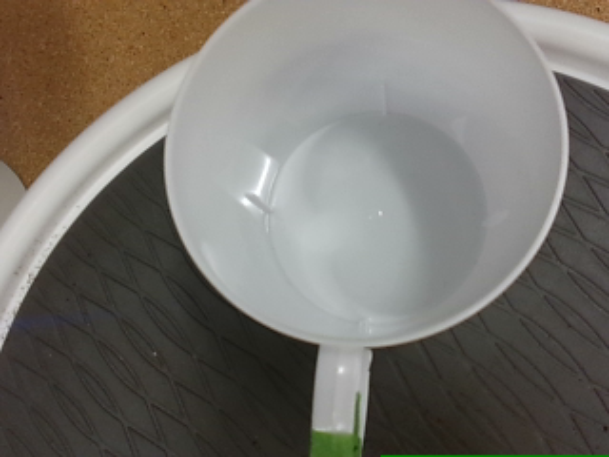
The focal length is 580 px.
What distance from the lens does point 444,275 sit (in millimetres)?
167

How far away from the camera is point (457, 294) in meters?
0.159

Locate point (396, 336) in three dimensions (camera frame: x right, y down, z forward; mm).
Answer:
(14, 18, 100)

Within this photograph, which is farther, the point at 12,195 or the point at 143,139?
the point at 12,195

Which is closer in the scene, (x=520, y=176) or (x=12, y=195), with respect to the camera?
(x=520, y=176)

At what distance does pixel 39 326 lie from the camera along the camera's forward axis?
0.633ft

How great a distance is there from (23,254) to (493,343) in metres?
0.152

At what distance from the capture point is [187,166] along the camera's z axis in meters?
0.116

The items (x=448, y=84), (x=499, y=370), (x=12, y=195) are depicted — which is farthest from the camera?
(x=12, y=195)

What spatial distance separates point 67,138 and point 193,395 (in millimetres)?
286

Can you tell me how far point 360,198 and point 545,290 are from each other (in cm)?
6.0

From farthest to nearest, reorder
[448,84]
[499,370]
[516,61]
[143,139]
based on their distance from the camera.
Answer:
1. [143,139]
2. [499,370]
3. [448,84]
4. [516,61]

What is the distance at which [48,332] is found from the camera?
0.192 meters

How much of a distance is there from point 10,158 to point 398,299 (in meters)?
0.347

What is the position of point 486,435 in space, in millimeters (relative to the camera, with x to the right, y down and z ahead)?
(49, 59, 167)

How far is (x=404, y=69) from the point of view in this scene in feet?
0.483

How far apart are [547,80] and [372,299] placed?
8.6 cm

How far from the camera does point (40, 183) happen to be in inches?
7.54

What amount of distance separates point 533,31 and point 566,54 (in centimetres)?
1.2

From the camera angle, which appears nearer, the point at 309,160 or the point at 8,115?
the point at 309,160

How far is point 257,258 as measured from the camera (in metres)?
0.154

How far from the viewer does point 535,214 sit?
111mm

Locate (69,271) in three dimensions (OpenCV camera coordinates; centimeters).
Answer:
(-8.1, 1.4, 19.5)
